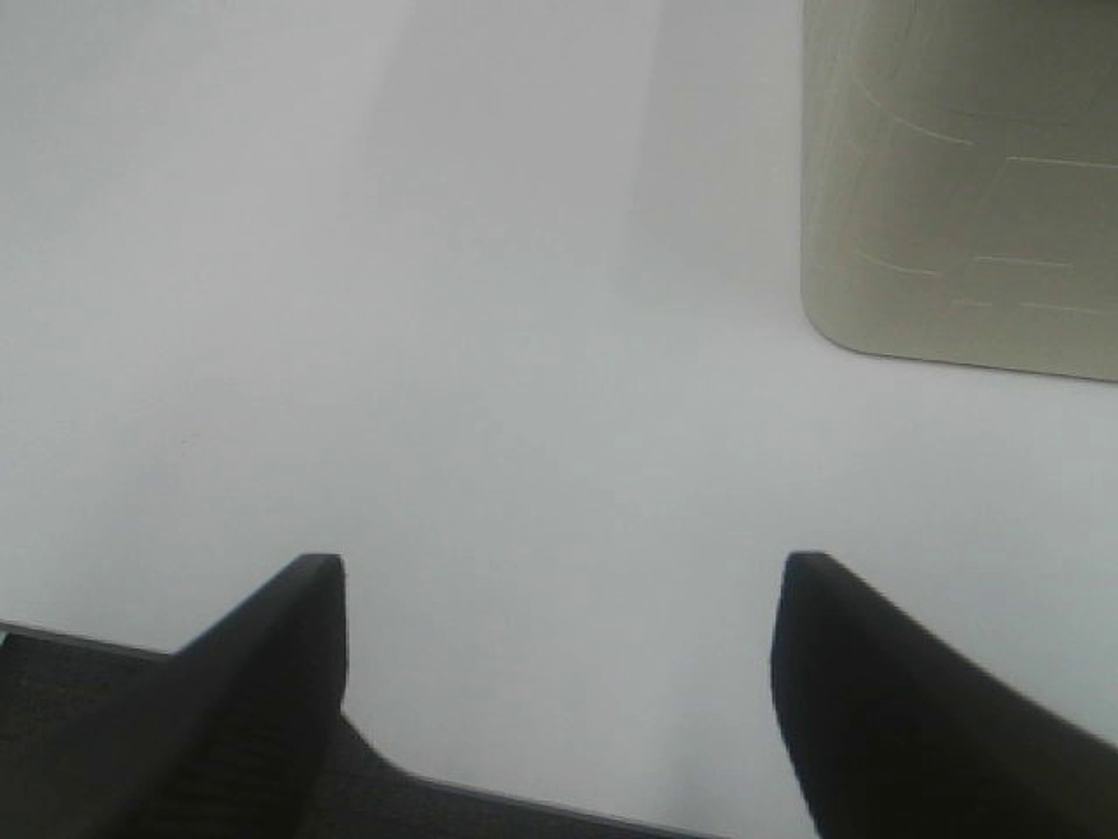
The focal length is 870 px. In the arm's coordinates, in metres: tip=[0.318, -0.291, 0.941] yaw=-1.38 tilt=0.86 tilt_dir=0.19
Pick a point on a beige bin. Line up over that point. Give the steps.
Beige bin: at (961, 175)
Going straight down, the gripper lands at: (541, 767)
Offset right in the image: about 0.141 m
Offset up in the image: about 0.176 m
Image right, in the arm's axes = (cos(yaw), sin(yaw)) = (cos(-1.38), sin(-1.38)) = (0.190, -0.982)
Image up, in the arm's axes = (-sin(yaw), cos(yaw)) = (0.982, 0.190)
Move = offset right * image right + offset up * image up = 0.141 * (0.190, -0.982) + 0.176 * (0.982, 0.190) = (0.200, -0.105) m
Goal = tip + move = (0.318, -0.291) + (0.200, -0.105) = (0.518, -0.396) m
Distance to move = sqrt(0.200^2 + (-0.105)^2) = 0.226 m
Lined up to begin with (within 0.02 m)? 0.226 >= 0.02, so no
